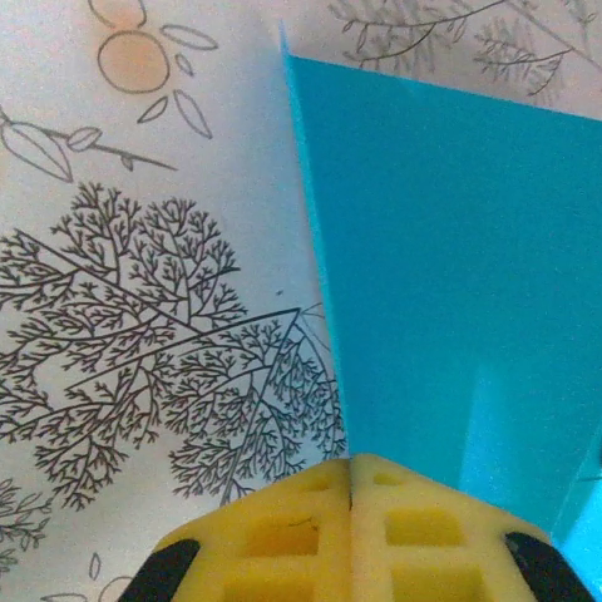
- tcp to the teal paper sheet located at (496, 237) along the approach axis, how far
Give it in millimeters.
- 55 mm
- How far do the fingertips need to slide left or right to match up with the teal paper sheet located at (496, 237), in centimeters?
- Right 3.9 cm
